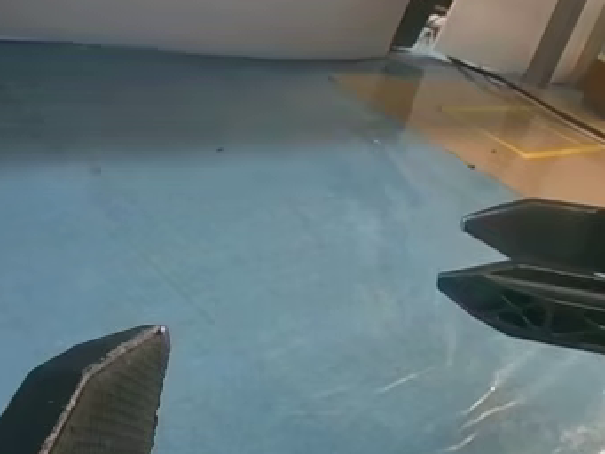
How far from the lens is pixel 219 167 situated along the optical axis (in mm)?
472

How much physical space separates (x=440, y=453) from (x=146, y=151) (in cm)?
28.5

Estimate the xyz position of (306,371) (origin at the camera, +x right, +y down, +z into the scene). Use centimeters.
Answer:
(0.2, 6.3, 29.7)

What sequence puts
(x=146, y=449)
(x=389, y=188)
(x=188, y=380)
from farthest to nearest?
(x=389, y=188) > (x=188, y=380) > (x=146, y=449)

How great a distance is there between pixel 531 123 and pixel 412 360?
603mm

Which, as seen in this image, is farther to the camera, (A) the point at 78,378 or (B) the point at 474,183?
(B) the point at 474,183

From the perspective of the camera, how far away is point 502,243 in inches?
10.62

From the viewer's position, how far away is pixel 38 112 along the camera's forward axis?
47.2cm

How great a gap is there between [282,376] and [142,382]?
200 millimetres

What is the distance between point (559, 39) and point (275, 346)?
91.8cm

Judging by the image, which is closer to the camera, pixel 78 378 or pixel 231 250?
pixel 78 378

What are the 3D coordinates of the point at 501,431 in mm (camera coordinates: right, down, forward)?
(87, 90, 293)

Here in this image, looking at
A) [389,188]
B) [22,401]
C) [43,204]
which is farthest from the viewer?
[389,188]

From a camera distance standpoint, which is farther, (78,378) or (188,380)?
(188,380)

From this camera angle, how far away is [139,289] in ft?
1.049

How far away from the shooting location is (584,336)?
220 millimetres

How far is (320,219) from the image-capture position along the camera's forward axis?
0.441 m

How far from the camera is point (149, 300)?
12.33 inches

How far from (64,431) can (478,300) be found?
0.183 m

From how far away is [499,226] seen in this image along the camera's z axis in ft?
0.879

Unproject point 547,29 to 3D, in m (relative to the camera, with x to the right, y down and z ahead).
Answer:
(0.376, -0.301, 1.071)

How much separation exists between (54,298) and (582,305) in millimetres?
210

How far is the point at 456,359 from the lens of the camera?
336 millimetres
